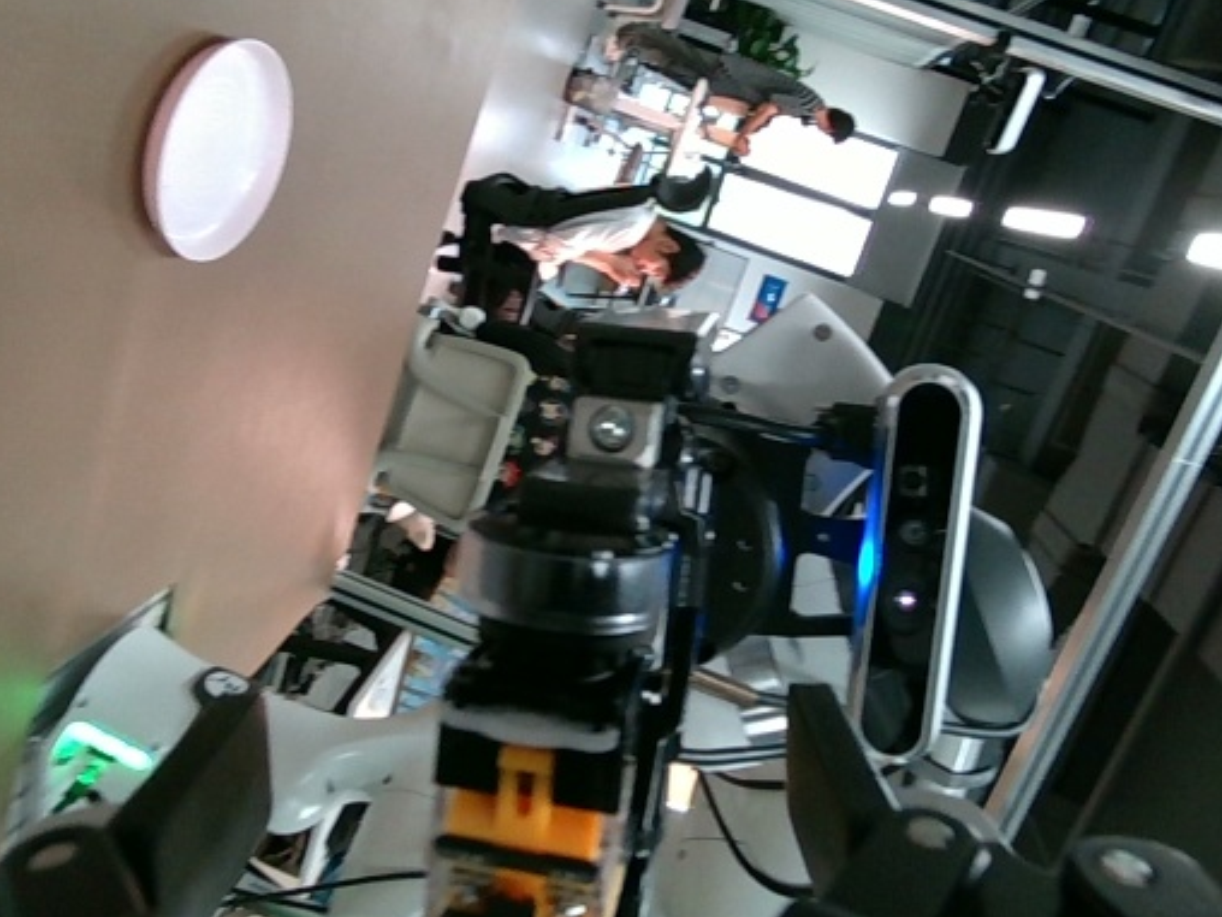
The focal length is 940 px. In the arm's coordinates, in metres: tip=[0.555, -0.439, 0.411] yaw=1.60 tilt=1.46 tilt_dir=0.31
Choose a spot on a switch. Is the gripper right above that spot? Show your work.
Switch: pixel (544, 793)
Spot straight below the gripper: (533, 709)
Gap right in the image: about -0.007 m
Gap up in the image: about 0.020 m (as if seen from straight overhead; perspective puts the point's pixel below the landing spot)
Image right, in the arm's axes = (cos(yaw), sin(yaw)) = (cos(1.60), sin(1.60)) = (-0.029, 1.000)
Image up, in the arm's axes = (-sin(yaw), cos(yaw)) = (-1.000, -0.029)
Move = gap right * image right + gap up * image up = -0.007 * (-0.029, 1.000) + 0.020 * (-1.000, -0.029) = (-0.020, -0.008) m
Target = tip + move = (0.555, -0.439) + (-0.020, -0.008) = (0.535, -0.447) m
Length of the move = sqrt((-0.020)^2 + (-0.008)^2) = 0.022 m
Lined up (within 0.02 m)? 0.022 >= 0.02, so no
